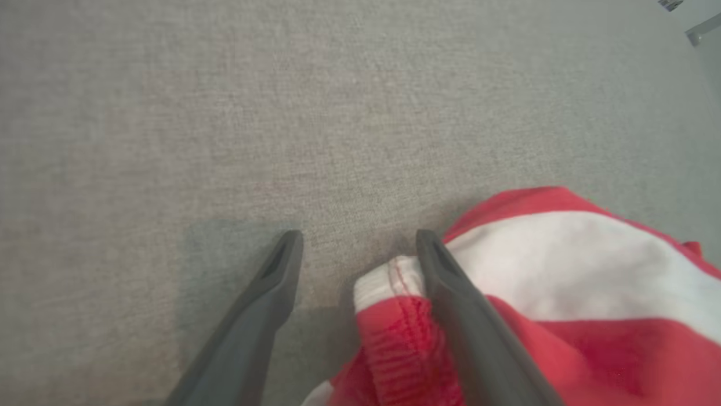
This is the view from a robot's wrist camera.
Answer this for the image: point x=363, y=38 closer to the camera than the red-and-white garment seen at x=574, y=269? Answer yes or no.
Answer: no
